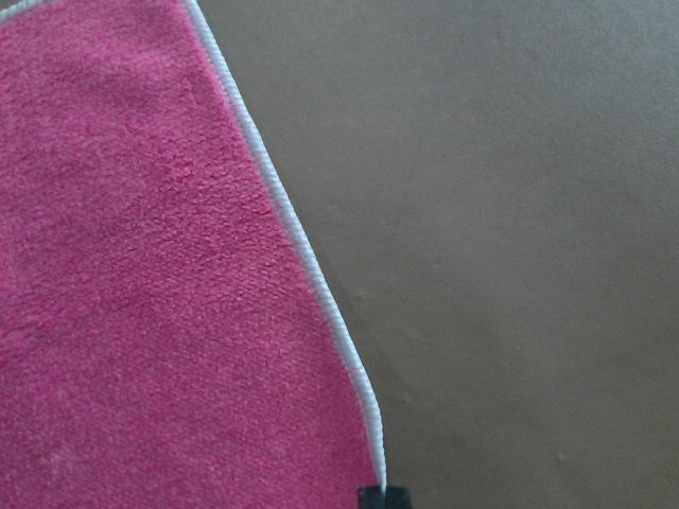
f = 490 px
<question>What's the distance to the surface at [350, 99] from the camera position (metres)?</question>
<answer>0.191 m</answer>
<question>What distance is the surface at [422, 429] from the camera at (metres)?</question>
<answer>0.177 m</answer>
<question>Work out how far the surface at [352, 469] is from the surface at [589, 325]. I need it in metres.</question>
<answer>0.100 m</answer>
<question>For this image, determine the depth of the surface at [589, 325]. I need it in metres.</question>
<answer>0.178 m</answer>
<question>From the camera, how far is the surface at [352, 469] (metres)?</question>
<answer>0.174 m</answer>
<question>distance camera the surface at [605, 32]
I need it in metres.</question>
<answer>0.188 m</answer>
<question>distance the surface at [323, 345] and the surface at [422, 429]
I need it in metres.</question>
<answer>0.047 m</answer>
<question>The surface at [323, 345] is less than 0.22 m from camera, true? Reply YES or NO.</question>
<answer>YES</answer>
